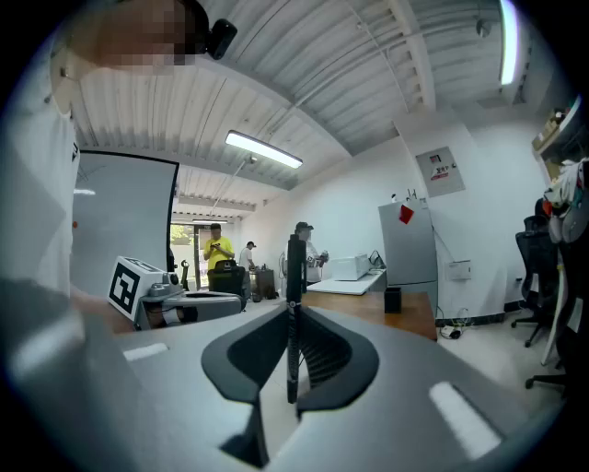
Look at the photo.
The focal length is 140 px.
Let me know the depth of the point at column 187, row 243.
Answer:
About 419.8 cm
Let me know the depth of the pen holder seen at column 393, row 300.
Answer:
About 61.3 cm
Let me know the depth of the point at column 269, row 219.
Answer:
About 400.1 cm
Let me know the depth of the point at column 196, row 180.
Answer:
About 260.5 cm
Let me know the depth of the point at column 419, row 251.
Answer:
About 109.7 cm
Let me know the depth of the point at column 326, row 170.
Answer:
About 263.1 cm
